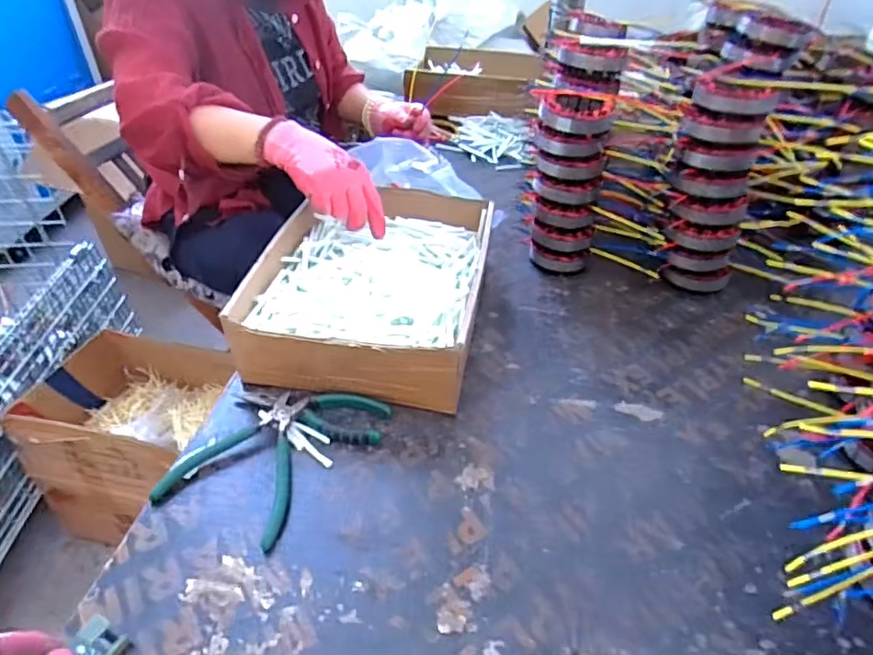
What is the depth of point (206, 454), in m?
0.49
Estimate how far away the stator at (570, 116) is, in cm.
67.0
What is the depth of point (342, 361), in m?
0.62
